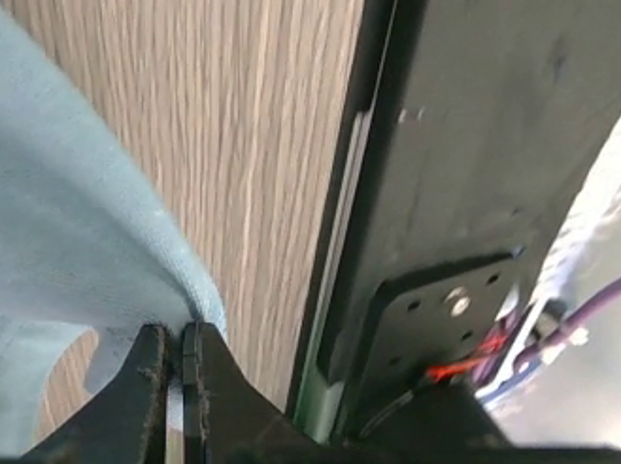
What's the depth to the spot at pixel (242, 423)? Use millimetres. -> 92 millimetres or so.
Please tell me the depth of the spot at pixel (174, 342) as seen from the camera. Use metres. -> I'd say 0.146 metres.
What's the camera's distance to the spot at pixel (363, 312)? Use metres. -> 0.318 metres.
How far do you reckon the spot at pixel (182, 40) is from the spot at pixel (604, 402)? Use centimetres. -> Best guess: 49.4 centimetres.
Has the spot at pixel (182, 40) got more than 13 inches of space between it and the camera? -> no
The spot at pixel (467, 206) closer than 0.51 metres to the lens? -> yes
